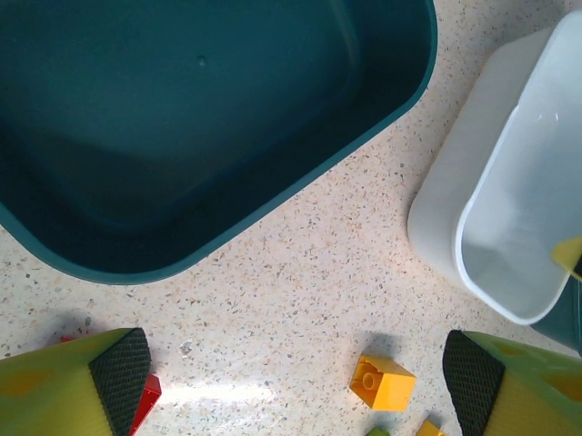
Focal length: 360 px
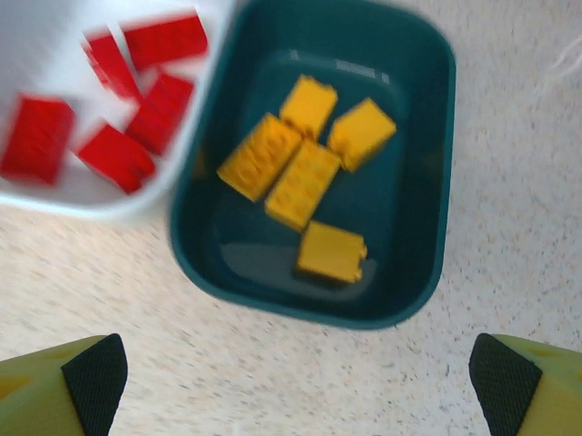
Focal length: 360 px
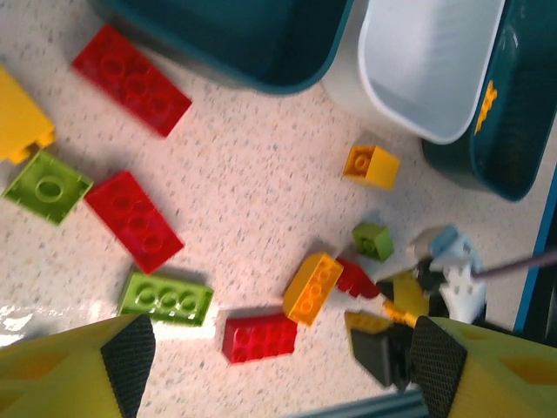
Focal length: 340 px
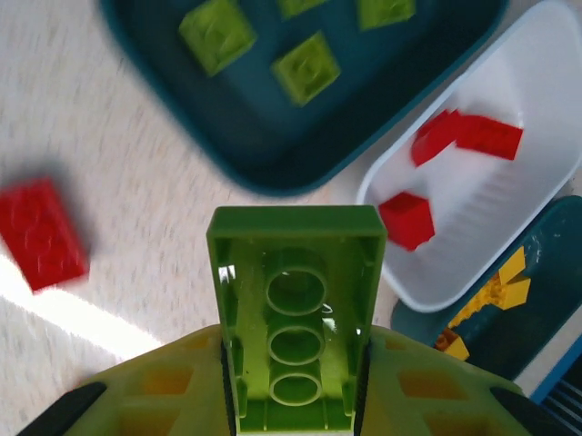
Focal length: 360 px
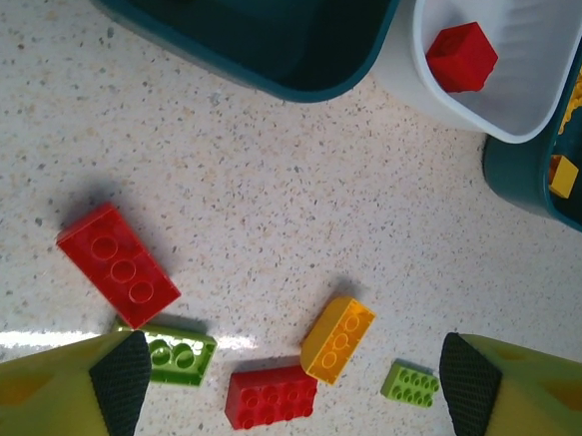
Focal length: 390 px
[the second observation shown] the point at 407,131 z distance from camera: 11.9 inches
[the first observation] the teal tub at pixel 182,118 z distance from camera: 8.4 inches
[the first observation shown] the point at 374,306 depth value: 12.1 inches
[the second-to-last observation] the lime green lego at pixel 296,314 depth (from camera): 2.9 inches
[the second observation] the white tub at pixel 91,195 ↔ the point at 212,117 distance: 4.5 inches
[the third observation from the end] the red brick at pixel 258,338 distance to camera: 11.1 inches
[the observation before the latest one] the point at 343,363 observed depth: 3.3 inches
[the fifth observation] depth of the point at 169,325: 9.7 inches
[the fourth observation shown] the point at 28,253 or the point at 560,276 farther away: the point at 560,276
